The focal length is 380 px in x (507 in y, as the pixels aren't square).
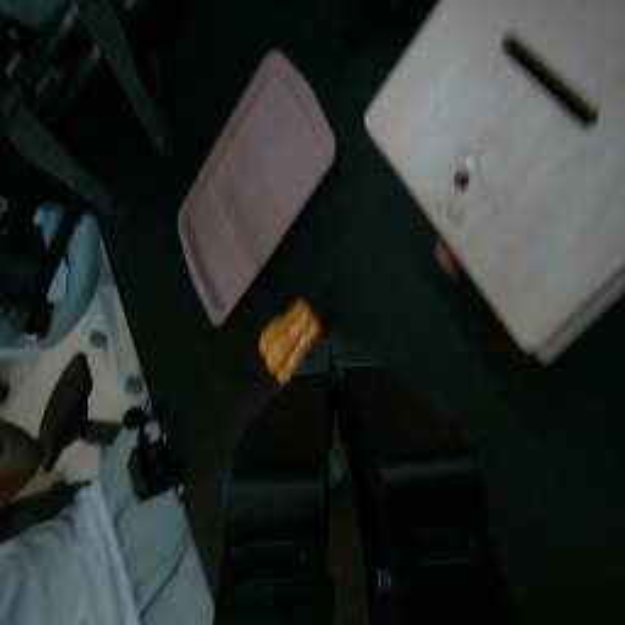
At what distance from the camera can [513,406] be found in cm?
27.8

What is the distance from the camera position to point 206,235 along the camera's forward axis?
19.76 inches

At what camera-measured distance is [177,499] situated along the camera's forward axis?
502mm

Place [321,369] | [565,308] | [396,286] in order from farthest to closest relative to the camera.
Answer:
[396,286] → [565,308] → [321,369]

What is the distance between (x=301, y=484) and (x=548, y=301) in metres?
0.178

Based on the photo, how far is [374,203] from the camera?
1.196 ft

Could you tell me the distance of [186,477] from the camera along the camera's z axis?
49.4cm

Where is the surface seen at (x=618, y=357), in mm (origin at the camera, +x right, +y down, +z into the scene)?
(199, 21, 246)

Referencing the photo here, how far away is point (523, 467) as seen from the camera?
27.0 cm

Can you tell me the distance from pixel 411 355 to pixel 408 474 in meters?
0.264

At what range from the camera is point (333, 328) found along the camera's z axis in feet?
1.242

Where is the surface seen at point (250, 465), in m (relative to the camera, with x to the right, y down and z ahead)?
(-0.012, 0.022, 0.076)

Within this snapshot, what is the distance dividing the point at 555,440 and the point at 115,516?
2.035 ft

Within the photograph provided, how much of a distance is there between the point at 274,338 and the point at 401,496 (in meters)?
0.291

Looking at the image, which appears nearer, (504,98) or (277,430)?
(277,430)

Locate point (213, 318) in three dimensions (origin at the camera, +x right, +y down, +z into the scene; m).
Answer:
(-0.121, 0.004, 0.472)

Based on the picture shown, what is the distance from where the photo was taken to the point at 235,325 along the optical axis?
462 mm

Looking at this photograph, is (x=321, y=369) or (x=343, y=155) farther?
(x=343, y=155)

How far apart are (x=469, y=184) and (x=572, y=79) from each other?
0.195 feet

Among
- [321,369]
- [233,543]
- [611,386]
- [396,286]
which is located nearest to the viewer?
[233,543]

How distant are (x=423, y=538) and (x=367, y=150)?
341 millimetres

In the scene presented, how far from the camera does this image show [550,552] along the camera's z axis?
0.256 meters

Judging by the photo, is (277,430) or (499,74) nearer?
(277,430)
